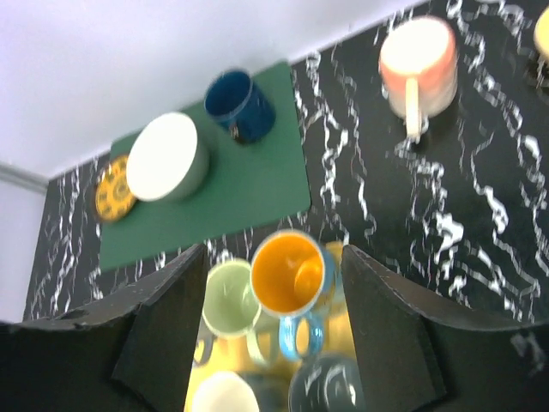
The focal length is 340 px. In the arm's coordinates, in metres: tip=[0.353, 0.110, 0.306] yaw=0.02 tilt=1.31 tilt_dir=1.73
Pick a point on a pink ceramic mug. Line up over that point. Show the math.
Pink ceramic mug: pixel (419, 57)
Going straight down, the gripper lands at: (397, 313)
Gap right in the picture: about 0.079 m
Gap up in the picture: about 0.264 m
Picture right, in the arm's axes = (cos(yaw), sin(yaw)) = (cos(0.02), sin(0.02)) = (1.000, 0.020)
Picture up, in the arm's axes = (-sin(yaw), cos(yaw)) = (-0.020, 1.000)
Move = gap right * picture right + gap up * picture up = 0.079 * (1.000, 0.020) + 0.264 * (-0.020, 1.000) = (0.074, 0.266) m
Target = tip + move = (0.353, 0.110) + (0.074, 0.266) = (0.427, 0.376) m
Distance to move = sqrt(0.074^2 + 0.266^2) = 0.276 m
Already lined up (within 0.02 m)? 0.276 >= 0.02, so no
